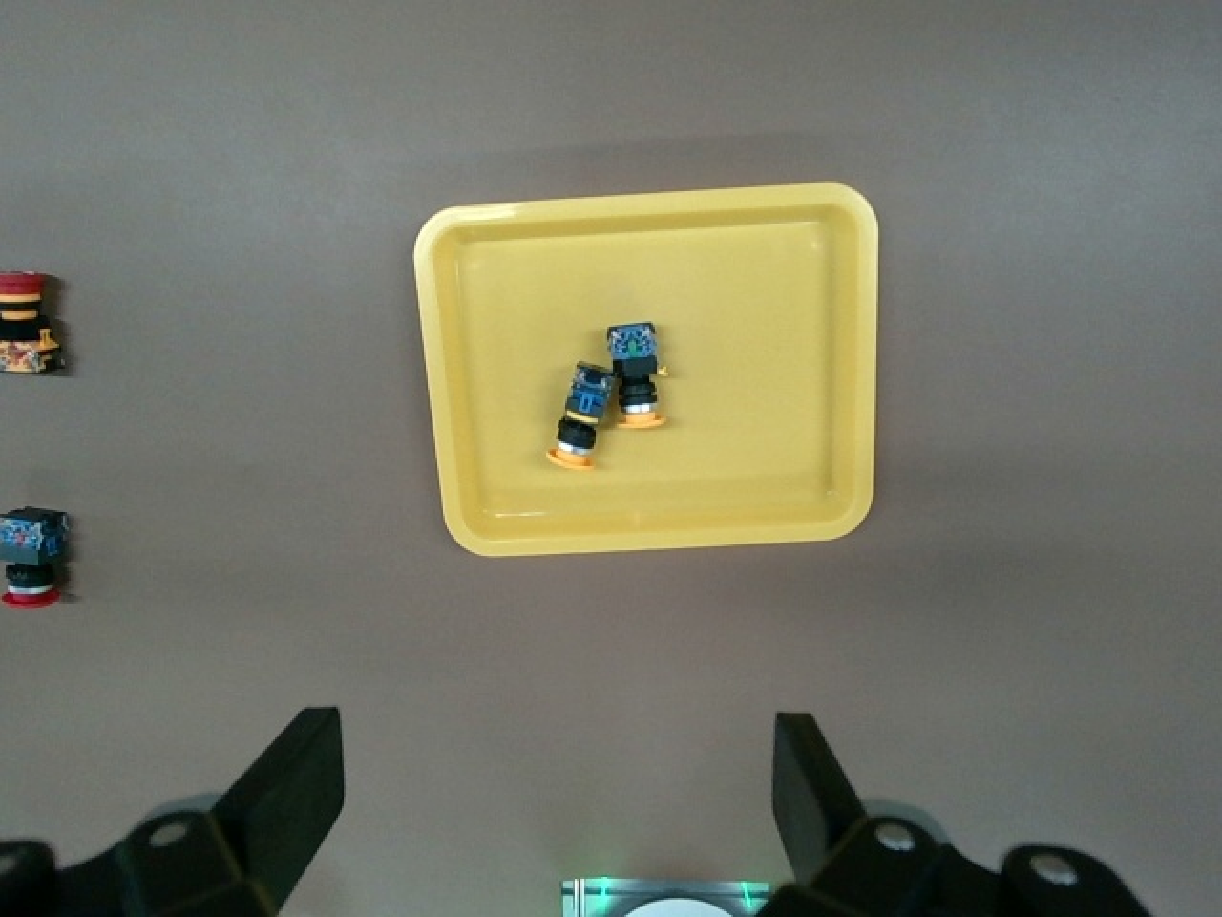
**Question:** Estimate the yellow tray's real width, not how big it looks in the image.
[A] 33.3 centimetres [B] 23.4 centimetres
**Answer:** [A] 33.3 centimetres

